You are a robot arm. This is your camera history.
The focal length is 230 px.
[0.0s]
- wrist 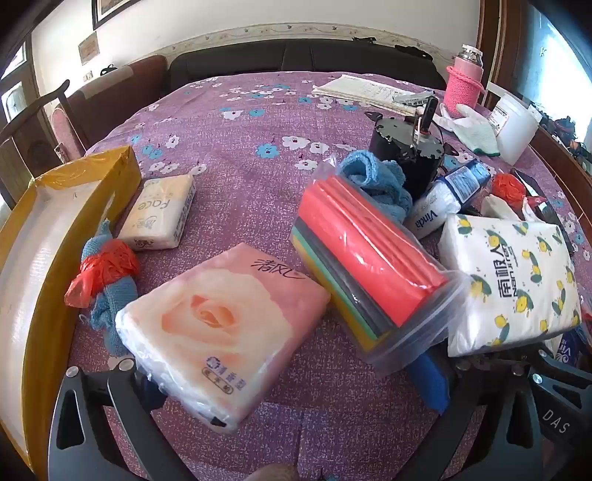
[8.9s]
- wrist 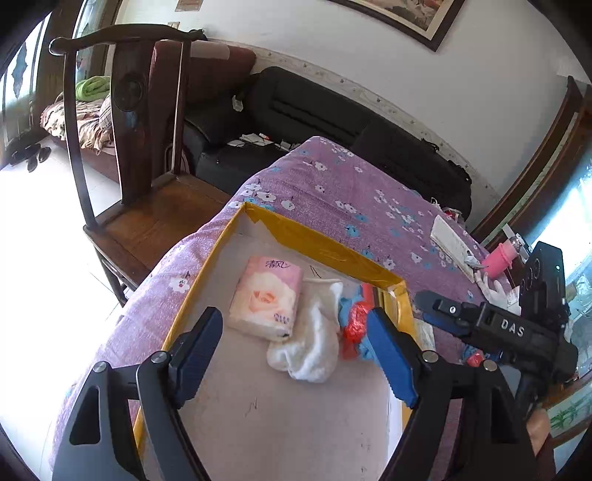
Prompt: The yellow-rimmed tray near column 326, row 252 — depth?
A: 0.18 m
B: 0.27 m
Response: B

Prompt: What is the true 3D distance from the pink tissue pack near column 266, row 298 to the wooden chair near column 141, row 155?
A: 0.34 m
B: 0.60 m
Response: B

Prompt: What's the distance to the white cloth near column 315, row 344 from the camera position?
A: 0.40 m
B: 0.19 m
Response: B

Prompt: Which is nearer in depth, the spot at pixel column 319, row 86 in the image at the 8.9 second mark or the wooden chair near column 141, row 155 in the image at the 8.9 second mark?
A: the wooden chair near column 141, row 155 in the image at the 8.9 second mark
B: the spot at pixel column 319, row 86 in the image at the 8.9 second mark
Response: A

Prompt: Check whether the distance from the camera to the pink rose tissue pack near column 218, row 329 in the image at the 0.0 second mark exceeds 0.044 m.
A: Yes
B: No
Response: A

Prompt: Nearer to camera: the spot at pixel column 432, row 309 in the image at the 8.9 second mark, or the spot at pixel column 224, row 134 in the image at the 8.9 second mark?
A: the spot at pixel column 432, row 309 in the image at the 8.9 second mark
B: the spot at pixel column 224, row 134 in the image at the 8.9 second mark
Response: A

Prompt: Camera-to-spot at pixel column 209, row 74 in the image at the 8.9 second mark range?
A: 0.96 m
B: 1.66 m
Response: A

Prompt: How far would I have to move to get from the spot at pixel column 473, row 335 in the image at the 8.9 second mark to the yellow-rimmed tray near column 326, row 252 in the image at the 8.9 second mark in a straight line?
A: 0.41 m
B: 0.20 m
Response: B

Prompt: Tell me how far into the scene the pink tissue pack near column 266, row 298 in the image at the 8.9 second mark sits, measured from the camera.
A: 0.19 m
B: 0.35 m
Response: A

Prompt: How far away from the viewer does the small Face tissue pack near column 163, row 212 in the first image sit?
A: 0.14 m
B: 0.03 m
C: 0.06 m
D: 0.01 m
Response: A

